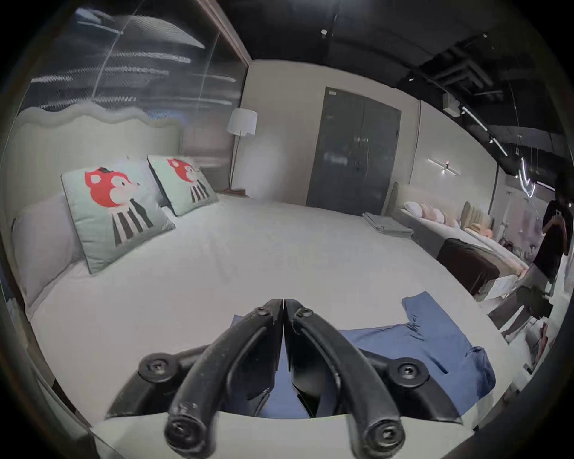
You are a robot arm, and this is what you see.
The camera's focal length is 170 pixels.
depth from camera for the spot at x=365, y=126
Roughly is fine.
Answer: The depth of the spot at x=365, y=126 is 235 cm.
